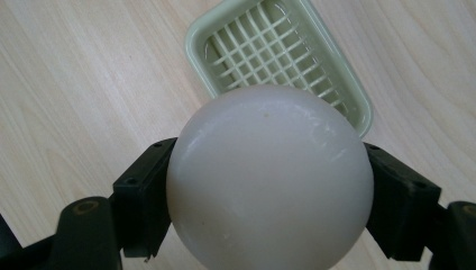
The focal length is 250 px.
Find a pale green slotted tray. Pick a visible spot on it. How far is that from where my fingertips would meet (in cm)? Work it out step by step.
Where the fingertips would meet: pixel (256, 149), depth ~ 11.2 cm
Pale green slotted tray: pixel (281, 55), depth ~ 16.9 cm
Ahead = object depth - fingertip depth = 16.9 - 11.2 = 5.7 cm
Right of the fingertips ~ 2.1 cm
Down from the fingertips ~ -6.1 cm
Straight-line distance = sqrt(ahead**2 + right**2 + down**2) = sqrt(5.7**2 + 2.1**2 + (-6.1)**2) = 8.6 cm
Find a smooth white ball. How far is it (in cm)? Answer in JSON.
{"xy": [269, 173], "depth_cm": 7.1}
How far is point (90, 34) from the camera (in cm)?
19.4
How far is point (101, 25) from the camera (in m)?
0.193
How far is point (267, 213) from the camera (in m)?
0.072
